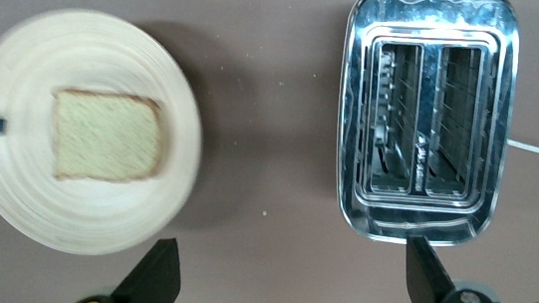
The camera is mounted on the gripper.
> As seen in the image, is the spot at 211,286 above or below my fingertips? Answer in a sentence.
In the image, the spot at 211,286 is below the fingertips.
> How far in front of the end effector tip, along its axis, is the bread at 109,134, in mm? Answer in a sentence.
The forward distance from the fingertips along the gripper's pointing direction to the bread at 109,134 is 334 millimeters.
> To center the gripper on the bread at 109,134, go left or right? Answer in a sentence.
In this image, the bread at 109,134 sits on the gripper's left.
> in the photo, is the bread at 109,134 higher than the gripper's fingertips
Yes.
